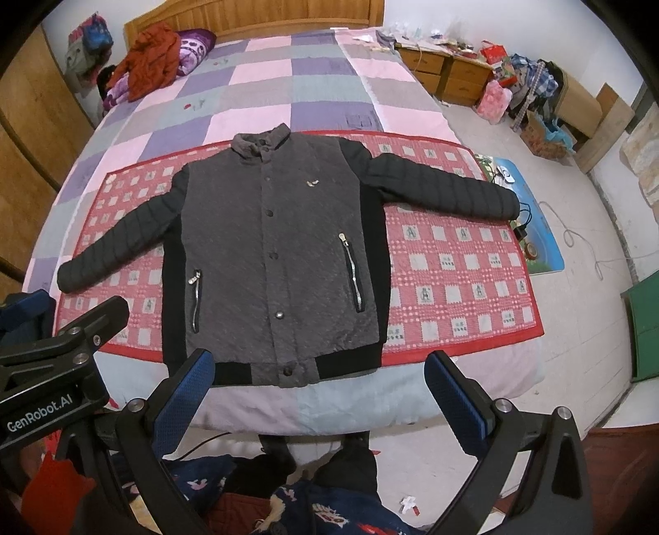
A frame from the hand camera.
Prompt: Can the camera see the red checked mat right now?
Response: yep

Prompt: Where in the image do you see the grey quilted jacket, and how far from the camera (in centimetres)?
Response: [268, 264], 48 centimetres

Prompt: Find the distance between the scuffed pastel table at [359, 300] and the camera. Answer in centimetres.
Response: not found

